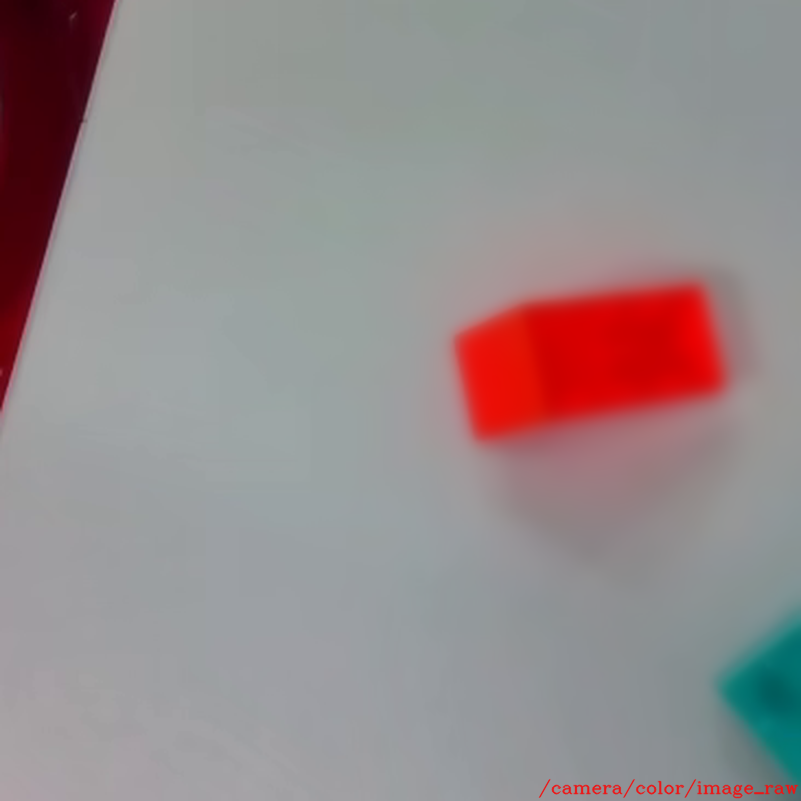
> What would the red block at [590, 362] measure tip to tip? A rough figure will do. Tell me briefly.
About 4 cm, I think.
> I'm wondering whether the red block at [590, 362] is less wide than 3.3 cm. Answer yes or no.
Yes
